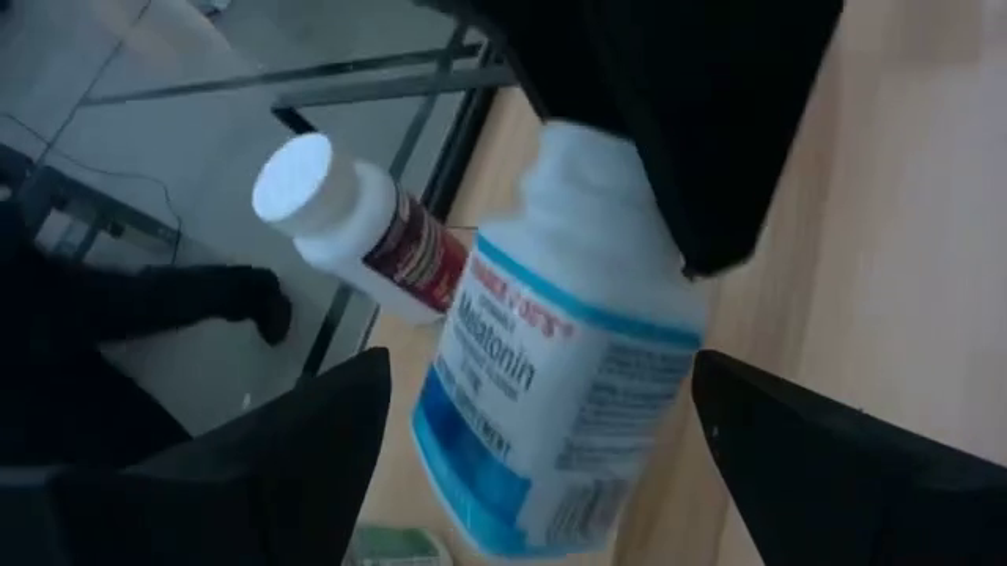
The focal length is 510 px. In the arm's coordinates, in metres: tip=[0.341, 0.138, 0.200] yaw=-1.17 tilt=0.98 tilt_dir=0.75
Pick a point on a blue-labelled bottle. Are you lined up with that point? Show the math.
Blue-labelled bottle: pixel (542, 392)
Going straight down, the gripper lands at: (553, 376)
Offset right in the image ≈ 0.005 m (measured parallel to the ground, though from here the point appears left of the landing spot)
Offset up in the image ≈ -0.011 m
Image right, in the arm's axes = (cos(yaw), sin(yaw)) = (cos(-1.17), sin(-1.17)) = (0.390, -0.921)
Image up, in the arm's axes = (-sin(yaw), cos(yaw)) = (0.921, 0.390)
Move = offset right × image right + offset up × image up = 0.005 × (0.390, -0.921) + (-0.011) × (0.921, 0.390) = (-0.008, -0.009) m
Goal = tip + move = (0.341, 0.138) + (-0.008, -0.009) = (0.333, 0.129) m
Length of the move = √((-0.008)² + (-0.009)²) = 0.012 m
Lined up (within 0.02 m)? 0.012 < 0.02, so yes
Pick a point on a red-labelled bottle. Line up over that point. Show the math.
Red-labelled bottle: pixel (362, 228)
Going straight down, the gripper lands at: (553, 376)
Offset right in the image ≈ -0.119 m
Offset up in the image ≈ 0.117 m
Image right, in the arm's axes = (cos(yaw), sin(yaw)) = (cos(-1.17), sin(-1.17)) = (0.390, -0.921)
Image up, in the arm's axes = (-sin(yaw), cos(yaw)) = (0.921, 0.390)
Move = offset right × image right + offset up × image up = -0.119 × (0.390, -0.921) + 0.117 × (0.921, 0.390) = (0.061, 0.155) m
Goal = tip + move = (0.341, 0.138) + (0.061, 0.155) = (0.402, 0.293) m
Length of the move = √(0.061² + 0.155²) = 0.167 m
Lined up before moving (within 0.02 m)? 0.167 ≥ 0.02, so no
